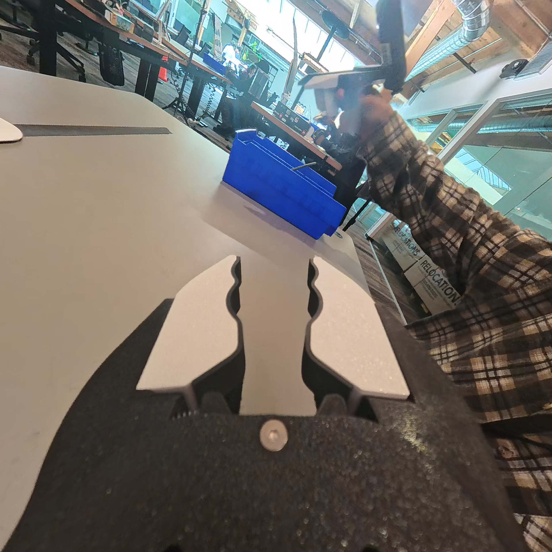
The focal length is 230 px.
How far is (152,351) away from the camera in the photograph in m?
0.071

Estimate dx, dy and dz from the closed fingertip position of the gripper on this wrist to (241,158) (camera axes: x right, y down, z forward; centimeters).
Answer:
(-7.2, -23.6, 34.1)

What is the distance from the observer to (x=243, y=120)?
375.1 centimetres

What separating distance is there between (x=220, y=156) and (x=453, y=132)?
17.094 feet

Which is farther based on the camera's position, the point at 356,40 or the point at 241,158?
the point at 356,40

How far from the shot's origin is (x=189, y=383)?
0.063 meters

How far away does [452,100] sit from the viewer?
4078 mm

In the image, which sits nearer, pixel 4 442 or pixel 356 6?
pixel 4 442

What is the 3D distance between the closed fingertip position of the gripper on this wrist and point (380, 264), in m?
3.786

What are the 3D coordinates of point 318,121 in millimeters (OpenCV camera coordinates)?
(223, -810, 1212)

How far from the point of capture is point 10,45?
2.157 metres

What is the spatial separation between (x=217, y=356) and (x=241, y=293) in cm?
21.8

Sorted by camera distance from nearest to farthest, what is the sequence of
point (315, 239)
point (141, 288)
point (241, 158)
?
point (141, 288)
point (241, 158)
point (315, 239)

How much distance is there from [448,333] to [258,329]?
349mm

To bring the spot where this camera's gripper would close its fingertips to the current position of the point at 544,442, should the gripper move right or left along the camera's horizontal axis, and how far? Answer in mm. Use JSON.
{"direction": "right", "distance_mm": 299}

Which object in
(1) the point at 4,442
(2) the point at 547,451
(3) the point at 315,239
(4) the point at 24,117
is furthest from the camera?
(3) the point at 315,239

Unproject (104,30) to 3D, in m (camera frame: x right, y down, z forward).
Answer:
(-1.170, -1.669, 1.577)

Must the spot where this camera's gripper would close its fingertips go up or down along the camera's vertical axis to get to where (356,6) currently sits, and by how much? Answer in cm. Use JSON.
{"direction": "up", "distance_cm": 497.4}

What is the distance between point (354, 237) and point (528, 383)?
3.868m

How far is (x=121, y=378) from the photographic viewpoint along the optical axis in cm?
6.3

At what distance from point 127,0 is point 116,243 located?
5592 mm

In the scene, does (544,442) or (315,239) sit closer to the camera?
(544,442)

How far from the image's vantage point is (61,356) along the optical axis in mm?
150

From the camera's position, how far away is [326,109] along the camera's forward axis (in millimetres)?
415

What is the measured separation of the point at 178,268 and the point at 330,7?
7.481 meters

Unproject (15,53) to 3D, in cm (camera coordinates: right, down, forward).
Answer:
(-235.2, -201.4, 209.5)

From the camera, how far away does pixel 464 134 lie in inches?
130.22
